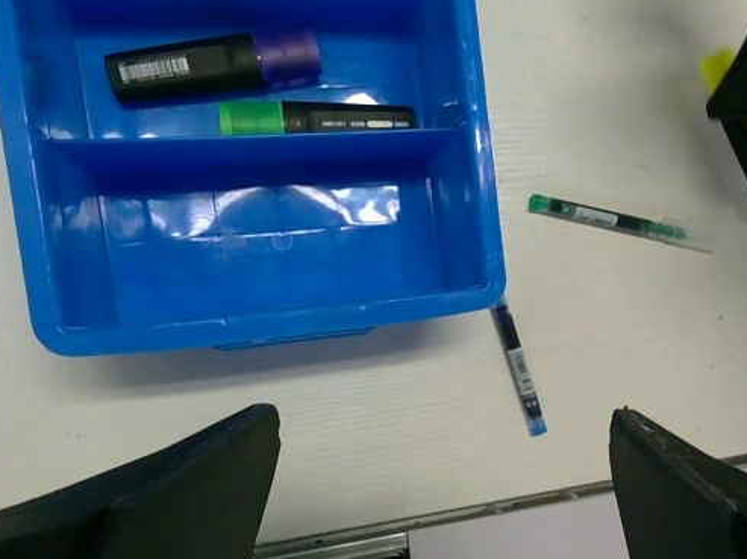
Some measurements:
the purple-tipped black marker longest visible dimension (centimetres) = 11
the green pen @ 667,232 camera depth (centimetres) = 40
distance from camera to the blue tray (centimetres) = 32
